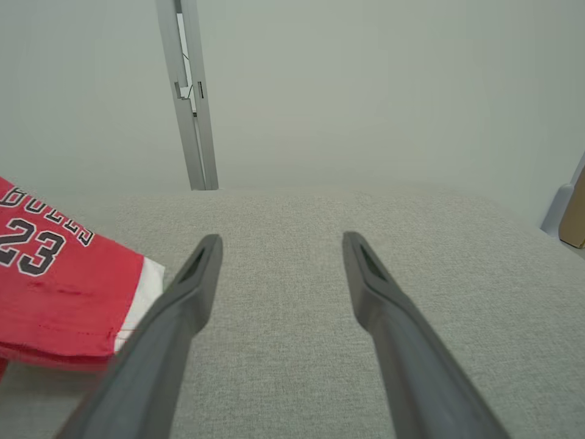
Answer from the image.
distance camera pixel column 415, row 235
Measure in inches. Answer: 14.3 in
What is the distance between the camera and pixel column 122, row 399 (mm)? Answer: 53 mm
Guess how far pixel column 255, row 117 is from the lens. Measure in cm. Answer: 70.8 cm
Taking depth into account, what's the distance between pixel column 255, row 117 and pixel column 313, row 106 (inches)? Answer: 5.5 in
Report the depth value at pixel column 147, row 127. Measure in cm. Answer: 69.8 cm
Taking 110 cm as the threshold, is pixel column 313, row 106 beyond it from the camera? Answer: no
